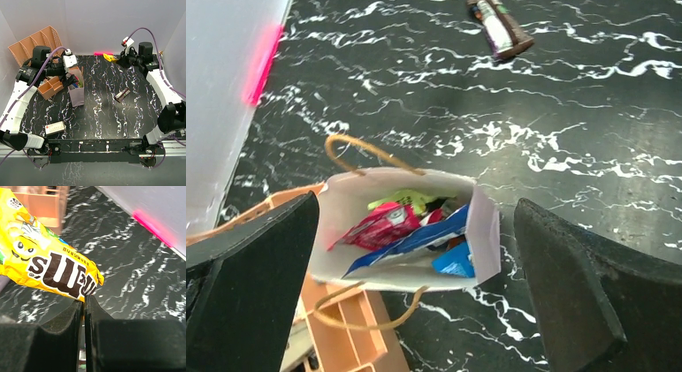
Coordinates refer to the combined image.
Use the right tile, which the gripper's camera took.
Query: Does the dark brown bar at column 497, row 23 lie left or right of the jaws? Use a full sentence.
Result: With the gripper as reference, the dark brown bar at column 497, row 23 sits to the right.
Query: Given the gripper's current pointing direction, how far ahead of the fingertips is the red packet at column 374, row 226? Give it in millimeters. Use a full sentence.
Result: To be level with the red packet at column 374, row 226, the gripper must still advance 88 mm.
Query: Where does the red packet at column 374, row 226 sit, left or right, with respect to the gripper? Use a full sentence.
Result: With respect to the fingers, the red packet at column 374, row 226 is located on the left.
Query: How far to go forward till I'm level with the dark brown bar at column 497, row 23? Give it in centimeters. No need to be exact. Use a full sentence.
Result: The fingertips would come level with the dark brown bar at column 497, row 23 after a forward move of 39 cm.
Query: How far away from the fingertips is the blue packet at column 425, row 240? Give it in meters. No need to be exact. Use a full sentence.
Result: Distance from the claw tips to the blue packet at column 425, row 240 is estimated at 0.17 m.
